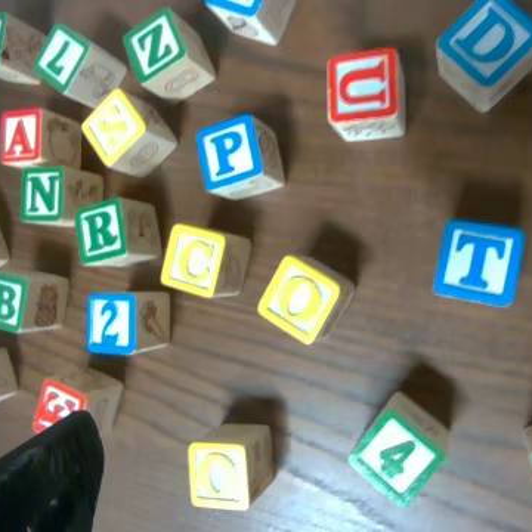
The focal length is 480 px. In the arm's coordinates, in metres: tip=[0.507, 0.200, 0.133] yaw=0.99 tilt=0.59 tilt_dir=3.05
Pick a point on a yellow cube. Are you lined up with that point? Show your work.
Yellow cube: at (309, 293)
Spot straight below the gripper: (398, 362)
Offset right in the image ≈ -0.034 m
Offset up in the image ≈ 0.032 m
Image right, in the arm's axes = (cos(yaw), sin(yaw)) = (cos(0.99), sin(0.99)) = (0.549, 0.836)
Image up, in the arm's axes = (-sin(yaw), cos(yaw)) = (-0.836, 0.549)
Move = offset right × image right + offset up × image up = -0.034 × (0.549, 0.836) + 0.032 × (-0.836, 0.549) = (-0.045, -0.011) m
New position = tip + move = (0.507, 0.200) + (-0.045, -0.011) = (0.462, 0.189) m
Length of the move = √((-0.045)² + (-0.011)²) = 0.046 m
Lined up (within 0.02 m)? 0.046 ≥ 0.02, so no
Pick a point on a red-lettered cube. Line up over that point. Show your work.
Red-lettered cube: at (365, 73)
Spot straight below the gripper: (398, 362)
Offset right in the image ≈ -0.009 m
Offset up in the image ≈ 0.126 m
Image right, in the arm's axes = (cos(yaw), sin(yaw)) = (cos(0.99), sin(0.99)) = (0.549, 0.836)
Image up, in the arm's axes = (-sin(yaw), cos(yaw)) = (-0.836, 0.549)
Move = offset right × image right + offset up × image up = -0.009 × (0.549, 0.836) + 0.126 × (-0.836, 0.549) = (-0.110, 0.062) m
New position = tip + move = (0.507, 0.200) + (-0.110, 0.062) = (0.397, 0.262) m
Length of the move = √((-0.110)² + 0.062²) = 0.126 m
Lined up before the move (within 0.02 m)? 0.126 ≥ 0.02, so no
